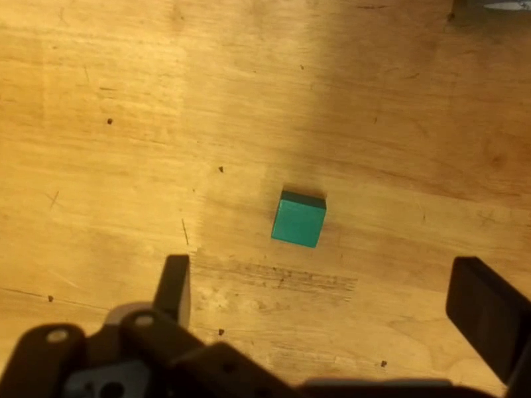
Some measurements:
The true width of the green block is three centimetres.
The green block is at a depth of thirty-five centimetres.
